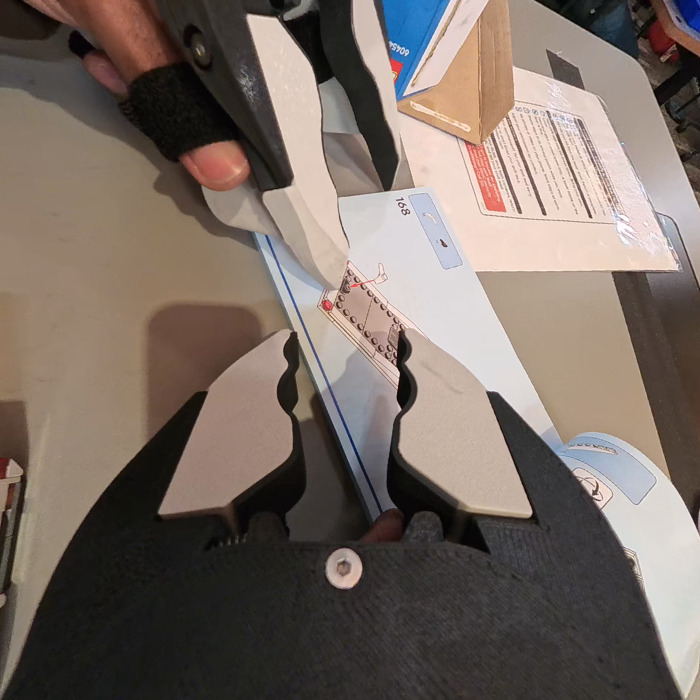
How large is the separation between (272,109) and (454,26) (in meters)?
0.185

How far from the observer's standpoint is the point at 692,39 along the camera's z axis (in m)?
1.301

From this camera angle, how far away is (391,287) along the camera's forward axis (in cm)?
17.8

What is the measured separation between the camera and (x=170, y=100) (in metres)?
0.096

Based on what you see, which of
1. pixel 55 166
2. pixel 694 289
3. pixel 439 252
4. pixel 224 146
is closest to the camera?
pixel 224 146

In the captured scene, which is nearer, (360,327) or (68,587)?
(68,587)

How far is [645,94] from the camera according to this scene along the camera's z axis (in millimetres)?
398

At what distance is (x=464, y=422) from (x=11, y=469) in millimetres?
141

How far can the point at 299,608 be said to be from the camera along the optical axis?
0.045 metres

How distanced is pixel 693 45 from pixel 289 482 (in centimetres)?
232.5

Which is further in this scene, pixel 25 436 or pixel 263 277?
pixel 263 277

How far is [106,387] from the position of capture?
0.123m

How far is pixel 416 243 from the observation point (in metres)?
0.194

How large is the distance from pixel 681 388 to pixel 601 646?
0.307 m

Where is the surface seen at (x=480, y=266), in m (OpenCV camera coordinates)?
(0.089, -0.057, 0.212)

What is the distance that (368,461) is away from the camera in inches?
5.68

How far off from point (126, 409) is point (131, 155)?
124 mm

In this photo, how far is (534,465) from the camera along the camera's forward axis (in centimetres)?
7.1

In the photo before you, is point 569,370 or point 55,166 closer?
point 55,166

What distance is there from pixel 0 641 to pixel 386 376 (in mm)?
161

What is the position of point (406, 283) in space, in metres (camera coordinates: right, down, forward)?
(0.033, -0.039, 0.182)

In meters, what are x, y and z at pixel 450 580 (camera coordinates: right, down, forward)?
(0.016, 0.036, 0.048)

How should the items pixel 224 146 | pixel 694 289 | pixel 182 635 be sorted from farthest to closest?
pixel 694 289
pixel 224 146
pixel 182 635
